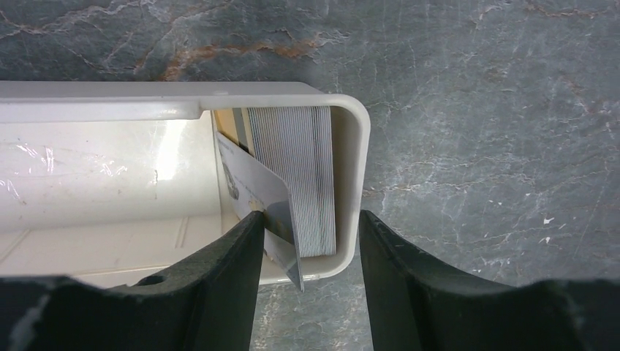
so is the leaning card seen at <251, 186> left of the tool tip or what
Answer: Yes.
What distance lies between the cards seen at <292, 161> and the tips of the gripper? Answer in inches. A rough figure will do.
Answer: 1 in.
